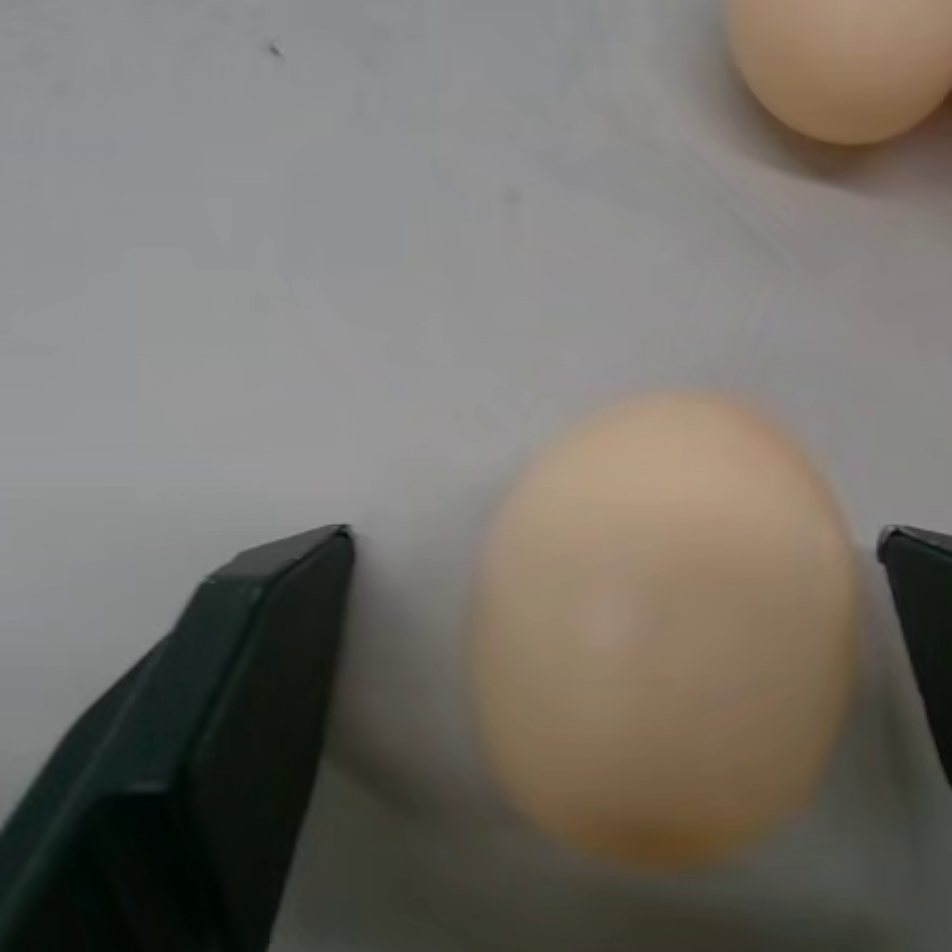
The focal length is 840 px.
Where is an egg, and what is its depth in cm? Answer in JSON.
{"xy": [666, 620], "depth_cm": 7.6}
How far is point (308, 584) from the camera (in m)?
0.08
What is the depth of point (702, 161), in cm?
13.3
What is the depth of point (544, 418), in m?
0.11
